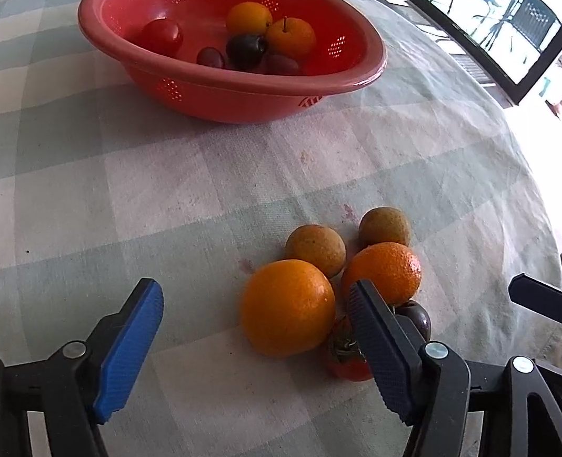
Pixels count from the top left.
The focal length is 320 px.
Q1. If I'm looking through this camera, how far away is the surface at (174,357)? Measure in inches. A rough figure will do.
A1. 5 in.

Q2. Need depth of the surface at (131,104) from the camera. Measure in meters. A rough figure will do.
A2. 0.18 m or so.

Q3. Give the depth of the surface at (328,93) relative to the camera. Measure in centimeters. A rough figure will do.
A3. Somewhere near 14 cm.

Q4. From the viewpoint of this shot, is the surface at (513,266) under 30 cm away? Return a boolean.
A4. true

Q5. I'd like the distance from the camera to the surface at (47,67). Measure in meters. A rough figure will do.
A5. Maybe 0.17 m.

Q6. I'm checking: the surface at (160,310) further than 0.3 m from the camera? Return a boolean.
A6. false

